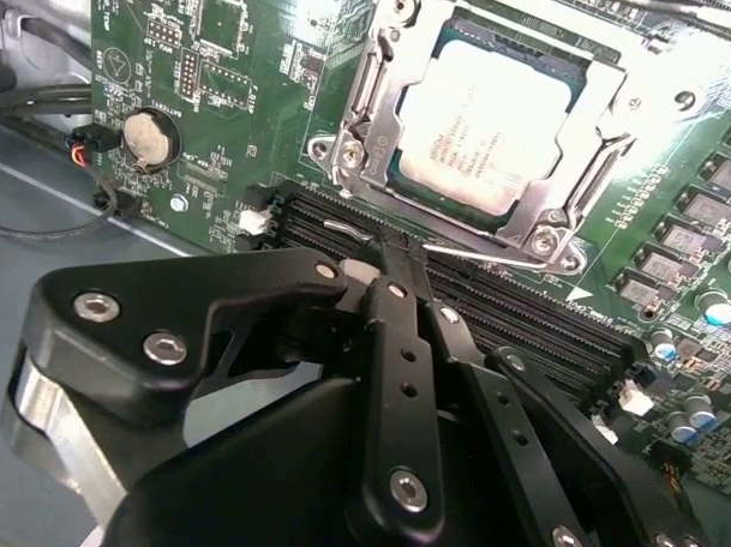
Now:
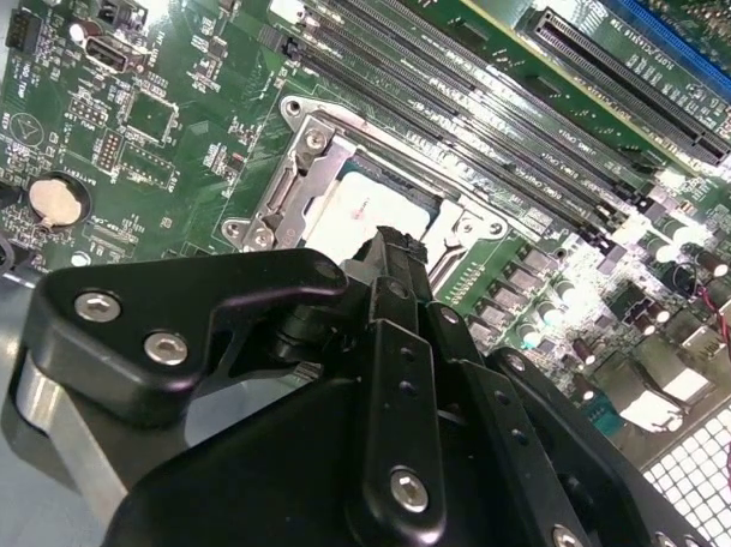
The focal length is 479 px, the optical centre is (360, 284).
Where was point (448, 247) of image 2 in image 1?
[604, 140]
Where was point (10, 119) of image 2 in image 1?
[102, 57]
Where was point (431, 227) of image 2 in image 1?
[573, 109]
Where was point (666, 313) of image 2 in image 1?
out of view
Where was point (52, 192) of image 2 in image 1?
[141, 128]
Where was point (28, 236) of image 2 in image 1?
[134, 183]
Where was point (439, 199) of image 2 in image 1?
[586, 64]
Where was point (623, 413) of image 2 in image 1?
out of view
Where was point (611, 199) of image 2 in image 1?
out of view
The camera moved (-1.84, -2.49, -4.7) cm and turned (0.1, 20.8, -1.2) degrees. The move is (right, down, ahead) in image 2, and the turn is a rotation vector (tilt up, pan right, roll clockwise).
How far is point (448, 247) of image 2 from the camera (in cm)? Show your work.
Match in image 1: (604, 140)
Lens distortion: small
Without the rotation = (604, 140) rotated by (-0.1, -20.8, 1.2) degrees = (414, 159)
Shift in y = 159 - 247 = -88 px
Pixels from centre = 159 - 284 = -125 px
Depth = (focal length · move down - pixels from centre · move ahead) / shift = (479 · (-2.49) - (-125) · (-4.7)) / (-88) = (-1192.71 - 587.5) / (-88) = -1780.21 / (-88) = 20.2 cm
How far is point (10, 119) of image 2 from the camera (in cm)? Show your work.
Match in image 1: (102, 57)
Lens distortion: small
Without the rotation = (102, 57) rotated by (-0.1, -20.8, 1.2) degrees = (-185, -29)
Shift in x = -185 - 10 = -195 px
Pixels from centre = -185 - 360 = -545 px
Depth = (focal length · move right - pixels from centre · move ahead) / shift = (479 · (-1.84) - (-545) · (-4.7)) / (-195) = (-881.36 - 2561.5) / (-195) = -3442.86 / (-195) = 17.7 cm
